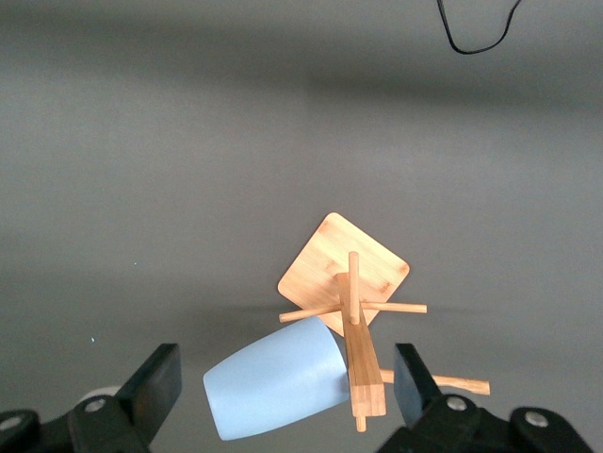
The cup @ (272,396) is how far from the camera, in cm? 27.8
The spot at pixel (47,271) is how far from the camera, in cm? 63.1
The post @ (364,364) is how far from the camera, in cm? 29.7
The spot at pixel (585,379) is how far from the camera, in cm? 61.2
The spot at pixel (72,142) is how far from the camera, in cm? 60.5
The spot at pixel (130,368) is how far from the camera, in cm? 64.4
